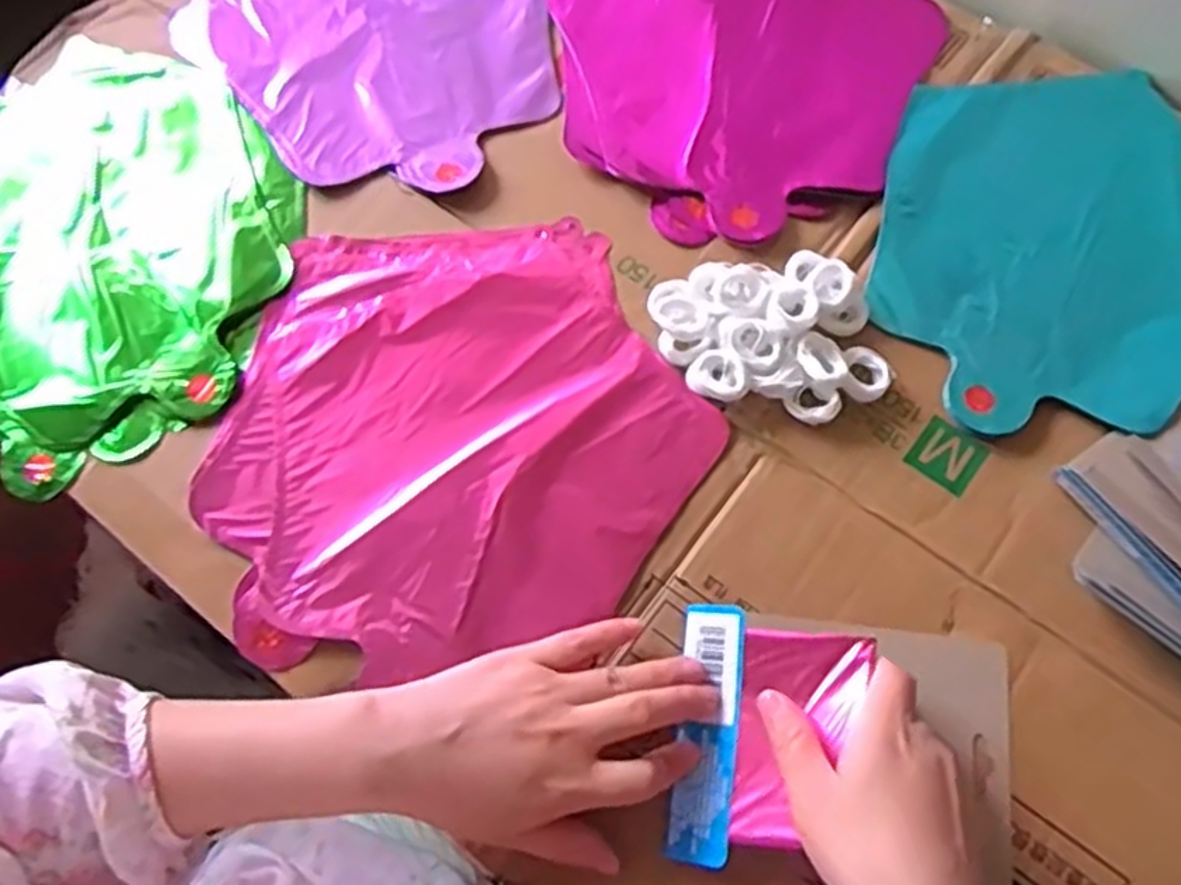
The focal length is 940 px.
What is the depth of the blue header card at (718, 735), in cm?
43.2
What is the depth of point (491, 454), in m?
0.482
